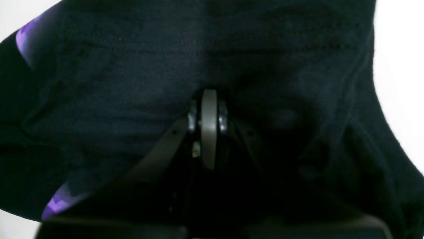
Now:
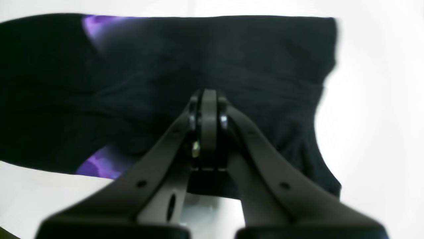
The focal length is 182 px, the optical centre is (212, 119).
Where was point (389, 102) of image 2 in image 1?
out of view
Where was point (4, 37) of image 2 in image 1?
out of view
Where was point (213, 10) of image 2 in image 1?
out of view
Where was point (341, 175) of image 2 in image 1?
out of view
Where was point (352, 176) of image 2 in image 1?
out of view
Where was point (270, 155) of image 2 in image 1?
on the gripper
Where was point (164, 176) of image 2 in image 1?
on the gripper
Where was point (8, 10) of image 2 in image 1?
out of view
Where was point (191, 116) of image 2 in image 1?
on the gripper
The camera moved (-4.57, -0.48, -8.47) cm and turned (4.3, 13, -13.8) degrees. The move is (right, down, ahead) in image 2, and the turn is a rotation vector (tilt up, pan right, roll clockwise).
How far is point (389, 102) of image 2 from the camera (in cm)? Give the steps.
Match in image 1: out of view, so can't triangulate
Depth ≈ 18.7 cm
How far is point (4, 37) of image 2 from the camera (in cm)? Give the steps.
Match in image 1: out of view, so can't triangulate
Depth ≈ 17.8 cm
